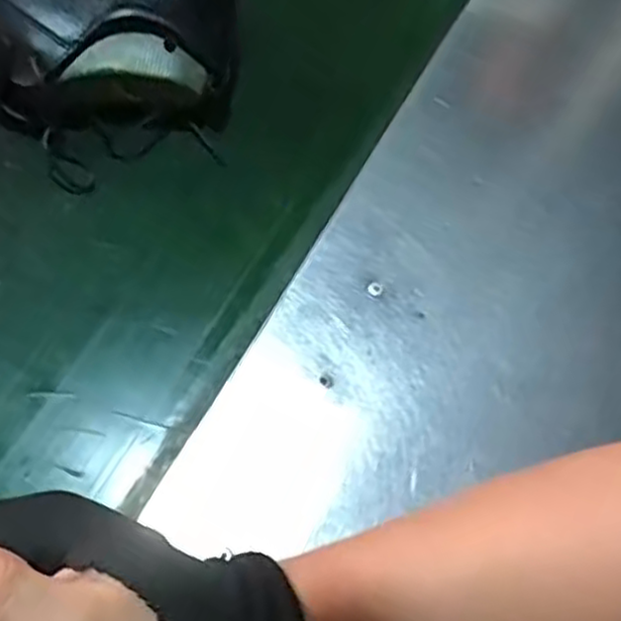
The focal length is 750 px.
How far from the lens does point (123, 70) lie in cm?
41.3

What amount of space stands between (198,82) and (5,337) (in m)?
0.18

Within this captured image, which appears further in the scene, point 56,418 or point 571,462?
point 56,418

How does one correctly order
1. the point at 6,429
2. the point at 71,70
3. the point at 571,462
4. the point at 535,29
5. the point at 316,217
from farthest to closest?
the point at 535,29, the point at 316,217, the point at 71,70, the point at 6,429, the point at 571,462

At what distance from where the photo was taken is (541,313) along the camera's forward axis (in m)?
0.41

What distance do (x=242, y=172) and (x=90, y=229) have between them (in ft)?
0.32

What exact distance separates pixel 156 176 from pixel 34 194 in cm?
7.1

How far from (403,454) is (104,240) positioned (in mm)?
201

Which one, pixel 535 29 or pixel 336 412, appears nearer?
pixel 336 412

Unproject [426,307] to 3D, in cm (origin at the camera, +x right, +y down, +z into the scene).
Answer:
(6.1, -0.1, 39.9)

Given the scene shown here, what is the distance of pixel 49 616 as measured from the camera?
21.3cm

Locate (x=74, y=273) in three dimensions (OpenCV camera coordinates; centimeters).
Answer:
(-13.0, -2.0, 40.3)

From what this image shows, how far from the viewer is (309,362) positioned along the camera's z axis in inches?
14.92

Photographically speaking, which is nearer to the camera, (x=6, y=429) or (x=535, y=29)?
(x=6, y=429)

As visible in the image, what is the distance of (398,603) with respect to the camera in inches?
10.77

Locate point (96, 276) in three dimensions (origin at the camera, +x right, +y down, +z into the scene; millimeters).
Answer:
(-118, -19, 405)

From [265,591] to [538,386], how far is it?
0.20 m

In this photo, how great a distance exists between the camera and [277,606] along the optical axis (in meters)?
0.26

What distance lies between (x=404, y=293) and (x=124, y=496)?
0.18 m

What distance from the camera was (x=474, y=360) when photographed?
0.39 meters

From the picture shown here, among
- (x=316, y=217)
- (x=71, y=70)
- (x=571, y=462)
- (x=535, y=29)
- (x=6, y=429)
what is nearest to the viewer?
(x=571, y=462)

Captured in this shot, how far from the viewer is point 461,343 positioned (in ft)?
1.29

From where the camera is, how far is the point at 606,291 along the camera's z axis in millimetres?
420
